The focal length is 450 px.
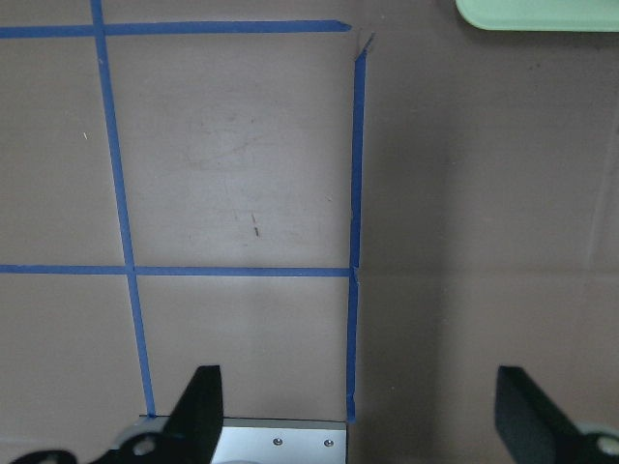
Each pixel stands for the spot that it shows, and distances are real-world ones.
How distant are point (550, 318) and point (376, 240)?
0.205 m

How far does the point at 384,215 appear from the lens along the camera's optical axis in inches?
17.73

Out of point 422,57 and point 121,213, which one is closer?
point 422,57

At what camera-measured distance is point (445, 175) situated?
43.6 centimetres

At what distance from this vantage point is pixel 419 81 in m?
0.412

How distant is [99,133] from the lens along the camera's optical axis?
0.438 metres

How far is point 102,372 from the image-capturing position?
20.41 inches

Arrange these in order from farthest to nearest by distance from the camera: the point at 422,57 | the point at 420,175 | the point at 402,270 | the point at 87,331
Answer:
the point at 87,331 → the point at 402,270 → the point at 420,175 → the point at 422,57

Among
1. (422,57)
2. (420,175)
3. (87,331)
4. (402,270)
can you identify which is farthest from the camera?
(87,331)

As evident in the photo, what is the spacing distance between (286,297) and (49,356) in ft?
0.939

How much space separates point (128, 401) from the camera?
52.9 centimetres

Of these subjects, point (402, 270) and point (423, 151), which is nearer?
point (423, 151)

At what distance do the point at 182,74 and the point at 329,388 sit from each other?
0.366 m

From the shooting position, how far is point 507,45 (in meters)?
0.401

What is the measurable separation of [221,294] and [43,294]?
19.9 cm

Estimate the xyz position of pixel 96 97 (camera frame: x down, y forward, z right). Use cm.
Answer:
(-13.0, 42.8, -20.6)

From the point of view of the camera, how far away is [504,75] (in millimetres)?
408

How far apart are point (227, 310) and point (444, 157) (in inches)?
10.87

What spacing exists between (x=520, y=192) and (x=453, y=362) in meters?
0.197

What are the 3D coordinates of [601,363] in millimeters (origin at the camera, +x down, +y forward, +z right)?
(143, 489, 316)

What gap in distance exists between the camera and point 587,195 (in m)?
0.435

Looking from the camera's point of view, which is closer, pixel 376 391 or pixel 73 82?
pixel 73 82

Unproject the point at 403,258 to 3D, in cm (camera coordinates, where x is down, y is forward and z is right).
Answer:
(2.6, 46.3, 9.5)
